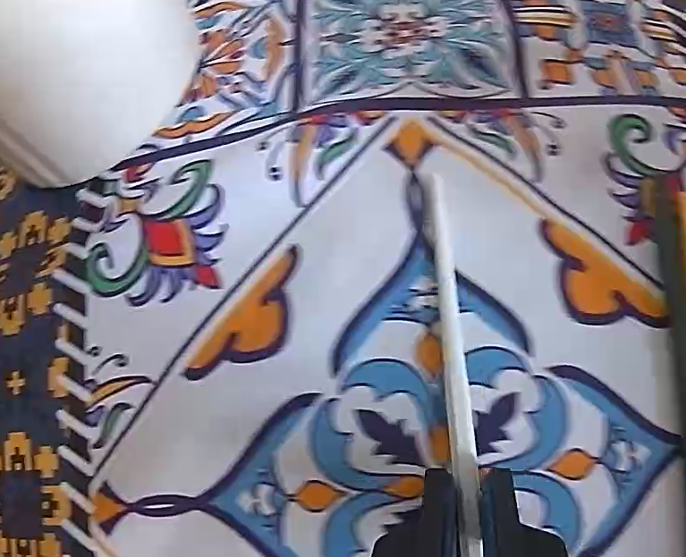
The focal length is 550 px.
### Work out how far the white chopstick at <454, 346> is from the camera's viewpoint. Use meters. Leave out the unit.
0.131

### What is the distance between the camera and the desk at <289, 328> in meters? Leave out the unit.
0.138

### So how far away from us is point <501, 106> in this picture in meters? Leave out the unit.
0.153

